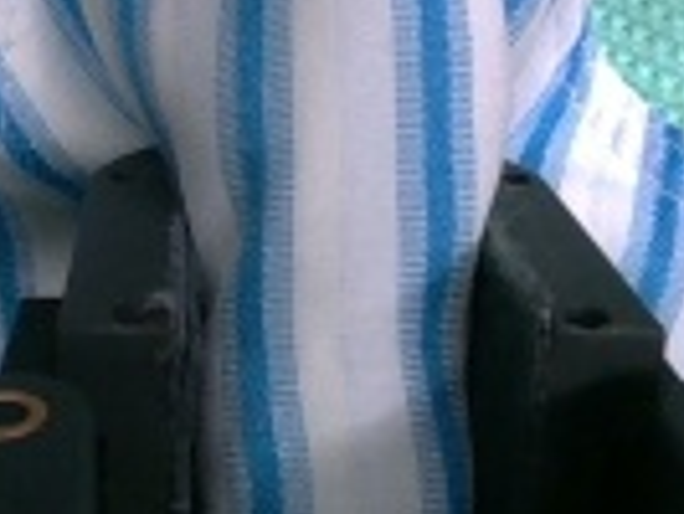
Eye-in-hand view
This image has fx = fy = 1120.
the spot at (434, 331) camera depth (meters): 0.085
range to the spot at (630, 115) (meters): 0.109
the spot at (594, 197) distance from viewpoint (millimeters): 103
